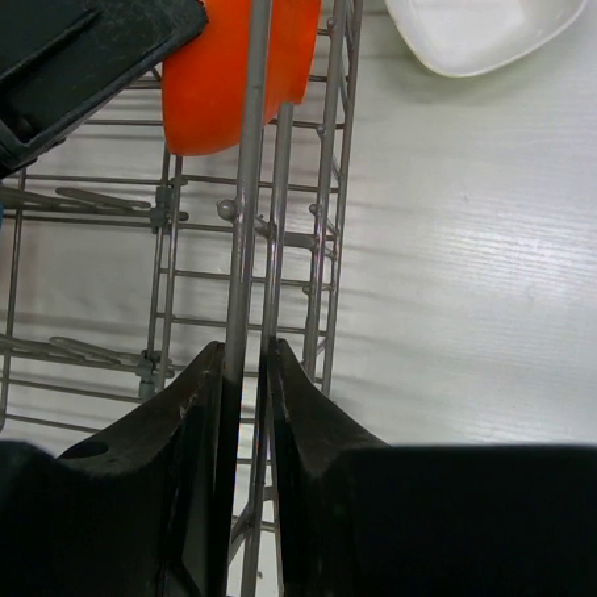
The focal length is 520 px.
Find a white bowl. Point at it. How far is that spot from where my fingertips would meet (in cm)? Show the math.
Where the fingertips would meet: at (247, 352), depth ≈ 14.9 cm
White bowl: at (483, 12), depth ≈ 32.1 cm
Ahead = object depth − fingertip depth = 32.1 − 14.9 = 17.2 cm
Right of the fingertips ≈ 14.1 cm
Down from the fingertips ≈ -19.0 cm
Distance = √(ahead² + right² + down²) = √(17.2² + 14.1² + (-19.0)²) = 29.3 cm
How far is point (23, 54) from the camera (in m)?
0.17
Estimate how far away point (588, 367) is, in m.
0.32
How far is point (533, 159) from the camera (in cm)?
32.4
